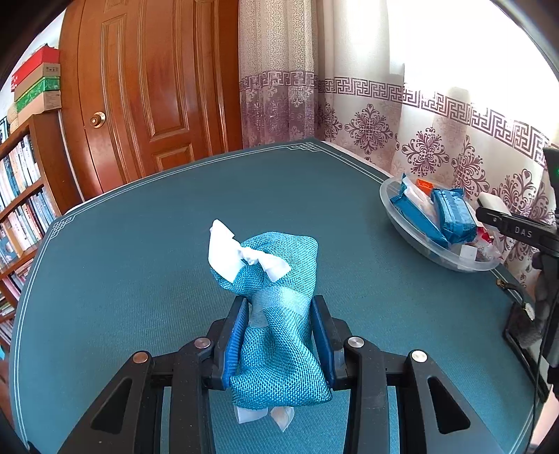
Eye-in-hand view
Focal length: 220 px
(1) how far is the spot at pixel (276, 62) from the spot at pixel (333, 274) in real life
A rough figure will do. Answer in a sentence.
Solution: I get 57 centimetres.
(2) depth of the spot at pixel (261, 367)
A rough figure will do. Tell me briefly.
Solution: About 8 centimetres from the camera.
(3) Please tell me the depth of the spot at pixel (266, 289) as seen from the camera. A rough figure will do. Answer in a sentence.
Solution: It's about 11 centimetres away.
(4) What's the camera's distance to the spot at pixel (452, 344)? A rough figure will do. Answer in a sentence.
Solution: It's 14 centimetres away.
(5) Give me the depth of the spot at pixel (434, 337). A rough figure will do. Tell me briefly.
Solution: Estimated at 15 centimetres.
